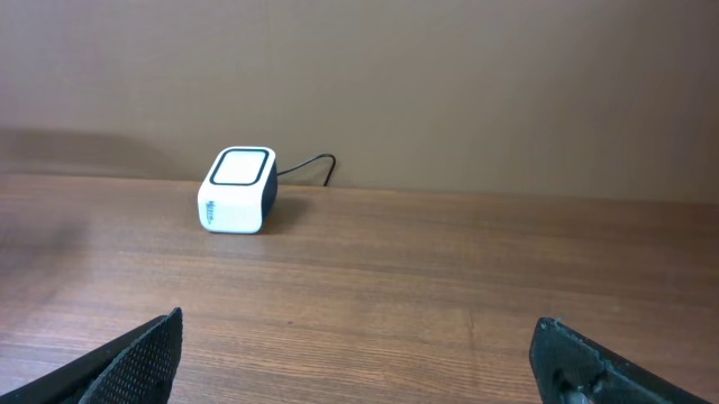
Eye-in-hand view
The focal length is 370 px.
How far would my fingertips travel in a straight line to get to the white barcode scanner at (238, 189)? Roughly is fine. approx 17 in
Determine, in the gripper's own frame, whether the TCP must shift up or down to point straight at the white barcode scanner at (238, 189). down
